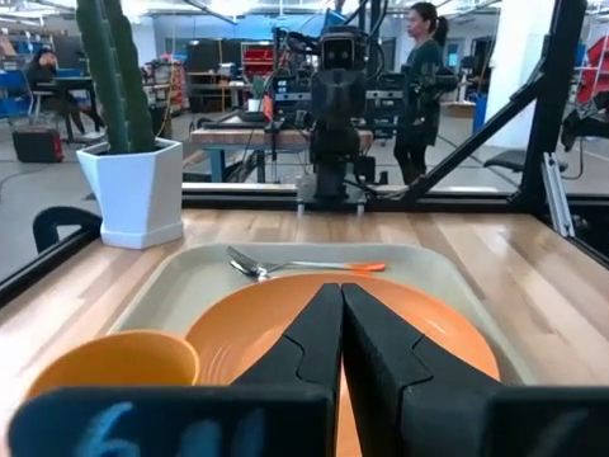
[INFO] the point at <245, 306>/the point at <217, 239> farther from lens: the point at <217, 239>
[INFO] distance the point at <10, 376> to the point at <33, 132>: 212.4 in
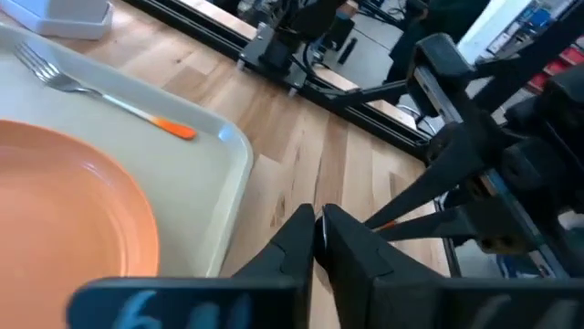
[INFO] the point at <112, 34>/the point at <224, 21> farther from lens: the point at <224, 21>
[INFO] distance the point at <163, 260> to the point at <271, 61>: 15.5 in
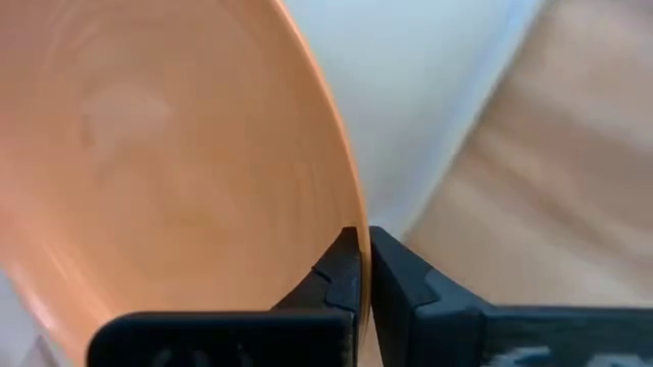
[INFO] distance the point at <622, 108> to the point at <528, 155>: 2.1 in
